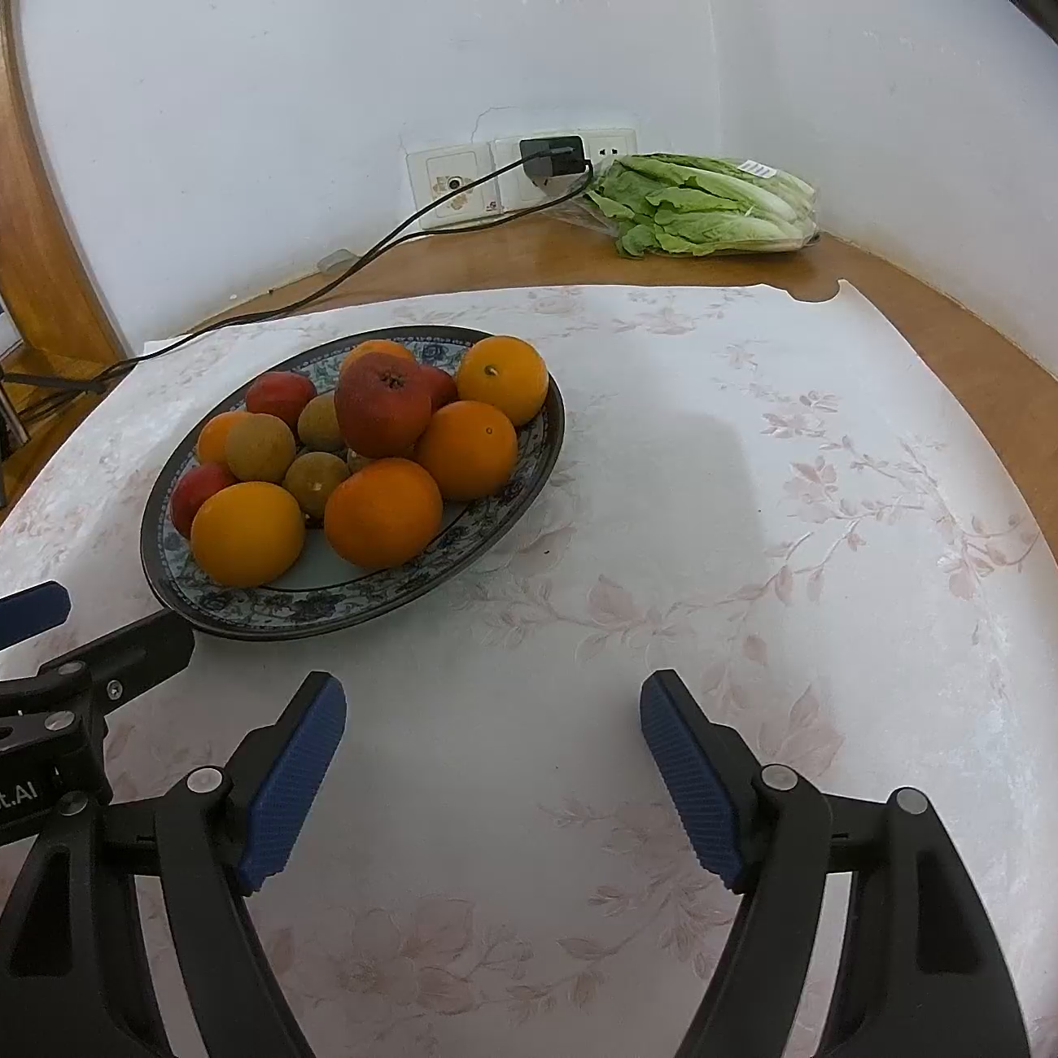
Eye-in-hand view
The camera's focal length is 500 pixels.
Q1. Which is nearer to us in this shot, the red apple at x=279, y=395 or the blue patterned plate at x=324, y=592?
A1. The blue patterned plate

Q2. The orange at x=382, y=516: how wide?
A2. Roughly 3.5 centimeters

